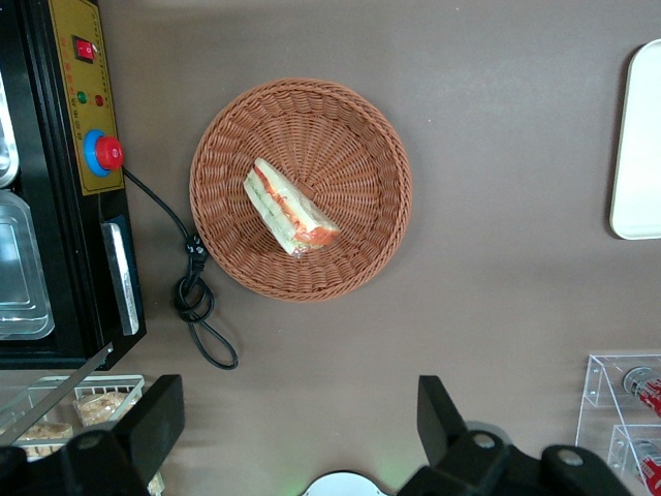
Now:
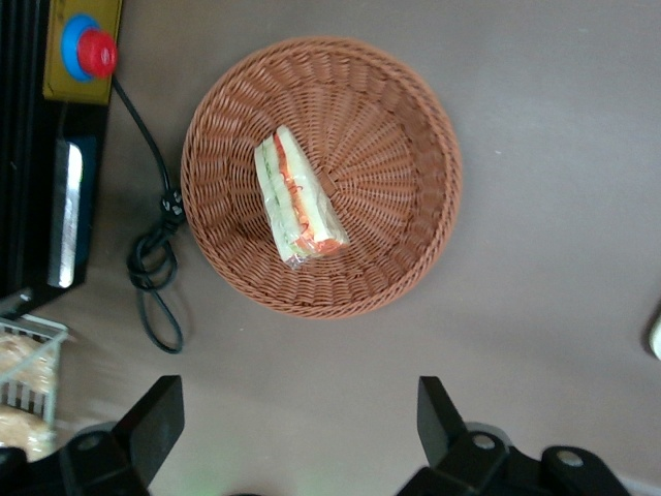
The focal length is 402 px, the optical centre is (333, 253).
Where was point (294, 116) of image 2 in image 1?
[264, 148]
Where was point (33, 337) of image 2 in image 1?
[120, 390]
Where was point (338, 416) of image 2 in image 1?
[382, 378]
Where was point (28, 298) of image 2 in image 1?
[111, 350]
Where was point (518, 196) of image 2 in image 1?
[459, 148]
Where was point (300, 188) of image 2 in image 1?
[285, 198]
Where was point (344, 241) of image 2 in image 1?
[333, 228]
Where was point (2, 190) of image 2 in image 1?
[74, 271]
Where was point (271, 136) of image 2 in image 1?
[252, 169]
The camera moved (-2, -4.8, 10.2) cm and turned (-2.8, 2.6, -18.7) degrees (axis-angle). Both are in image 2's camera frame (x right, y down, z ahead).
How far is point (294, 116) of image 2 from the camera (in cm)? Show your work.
Same point in image 1: (264, 148)
Lens distortion: small
Corrected for the turn = (264, 148) rotated by (2.8, -2.6, 18.7) degrees = (286, 106)
Disparity in y = 106 − 116 = -10 px
Pixels from centre = 106 − 253 = -147 px
Depth = (focal length × move down − pixels from centre × move ahead) / disparity = (402 × (-4.8) − (-147) × 10.2) / (-10) = (-1929.6 − (-1499.4)) / (-10) = -430.2 / (-10) = 43.0 cm
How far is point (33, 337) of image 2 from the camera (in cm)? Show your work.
Same point in image 1: (120, 390)
Lens distortion: small
Corrected for the turn = (120, 390) rotated by (2.8, -2.6, 18.7) degrees = (68, 293)
Disparity in y = 293 − 337 = -44 px
Pixels from centre = 293 − 253 = 40 px
Depth = (focal length × move down − pixels from centre × move ahead) / disparity = (402 × (-4.8) − 40 × 10.2) / (-44) = (-1929.6 − 408) / (-44) = -2337.6 / (-44) = 53.1 cm
